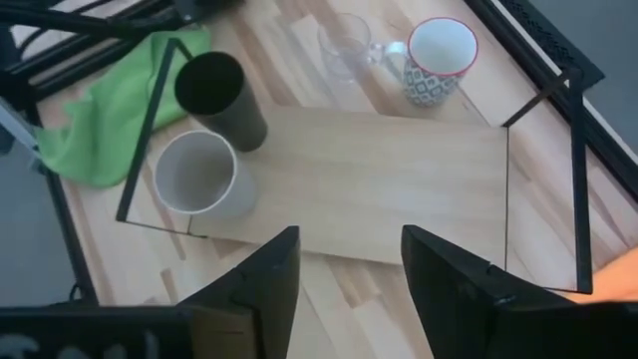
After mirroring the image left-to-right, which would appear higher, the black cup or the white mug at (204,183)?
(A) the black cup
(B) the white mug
(A) the black cup
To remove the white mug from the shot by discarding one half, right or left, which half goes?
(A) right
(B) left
(B) left
